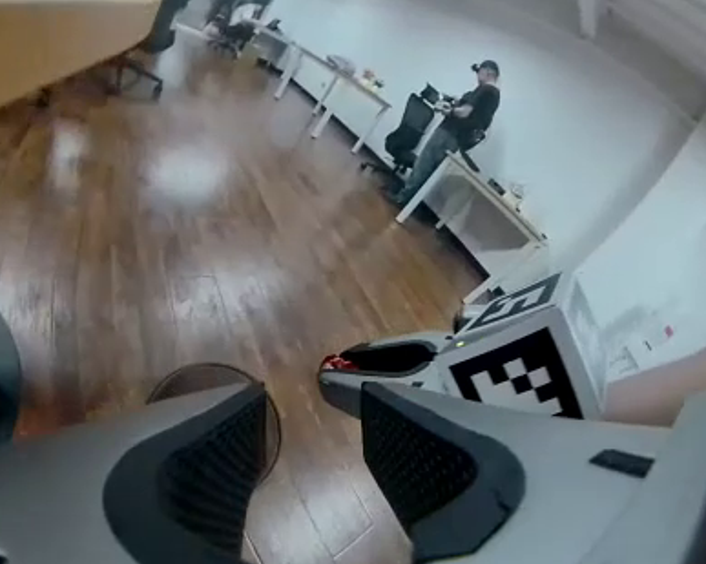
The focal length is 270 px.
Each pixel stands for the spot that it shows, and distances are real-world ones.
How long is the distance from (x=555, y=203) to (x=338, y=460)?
273.9cm

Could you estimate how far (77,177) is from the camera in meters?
0.663

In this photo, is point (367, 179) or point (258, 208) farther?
point (367, 179)

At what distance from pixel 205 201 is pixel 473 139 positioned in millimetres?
2241

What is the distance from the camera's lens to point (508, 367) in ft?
0.387

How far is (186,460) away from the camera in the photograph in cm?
6.4

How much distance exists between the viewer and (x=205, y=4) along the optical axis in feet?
9.894

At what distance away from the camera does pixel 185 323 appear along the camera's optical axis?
0.687 metres

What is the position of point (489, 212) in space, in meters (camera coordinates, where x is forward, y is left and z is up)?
(2.687, -1.428, 0.681)

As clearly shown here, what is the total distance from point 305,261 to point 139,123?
3.899ft

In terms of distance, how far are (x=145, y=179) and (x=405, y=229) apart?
75.80 inches

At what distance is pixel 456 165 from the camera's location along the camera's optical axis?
1.996 metres

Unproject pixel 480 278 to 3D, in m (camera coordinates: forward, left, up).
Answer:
(2.750, -1.305, 0.016)

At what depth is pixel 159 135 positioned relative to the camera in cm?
110.3

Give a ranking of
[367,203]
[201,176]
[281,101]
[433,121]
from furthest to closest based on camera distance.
[281,101] > [433,121] > [367,203] > [201,176]

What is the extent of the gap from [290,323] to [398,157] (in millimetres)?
2424

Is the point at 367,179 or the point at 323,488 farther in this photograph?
the point at 367,179

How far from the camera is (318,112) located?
11.416 ft

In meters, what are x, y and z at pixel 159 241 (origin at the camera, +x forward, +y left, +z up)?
(0.778, 0.640, 0.119)

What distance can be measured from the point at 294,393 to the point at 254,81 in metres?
3.935

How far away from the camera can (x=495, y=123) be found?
244.0 centimetres

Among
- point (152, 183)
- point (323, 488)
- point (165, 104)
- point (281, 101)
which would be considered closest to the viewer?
point (323, 488)

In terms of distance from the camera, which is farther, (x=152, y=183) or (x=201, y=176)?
(x=201, y=176)
